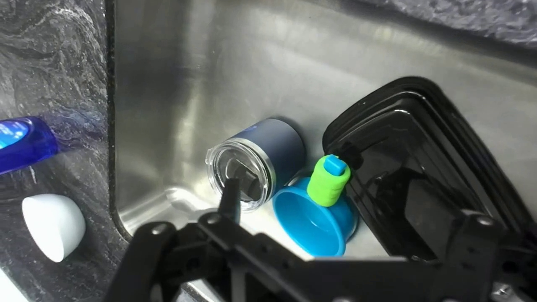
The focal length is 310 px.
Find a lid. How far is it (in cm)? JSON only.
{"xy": [233, 162], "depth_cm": 35.3}
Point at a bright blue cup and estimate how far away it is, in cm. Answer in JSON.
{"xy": [319, 227], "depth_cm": 40.1}
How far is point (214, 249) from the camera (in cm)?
10.8
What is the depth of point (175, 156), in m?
0.544
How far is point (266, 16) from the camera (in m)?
0.374
